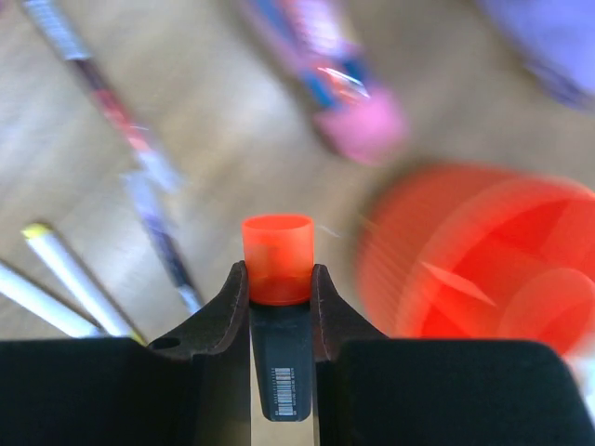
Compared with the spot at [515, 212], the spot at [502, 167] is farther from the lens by 0.05 m.
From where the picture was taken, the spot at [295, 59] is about 0.19 m away.
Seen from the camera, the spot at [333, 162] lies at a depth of 0.25 m.
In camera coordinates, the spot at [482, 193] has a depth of 0.19 m.
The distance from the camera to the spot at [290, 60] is 0.19 m.
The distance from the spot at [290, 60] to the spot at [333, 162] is 0.08 m.
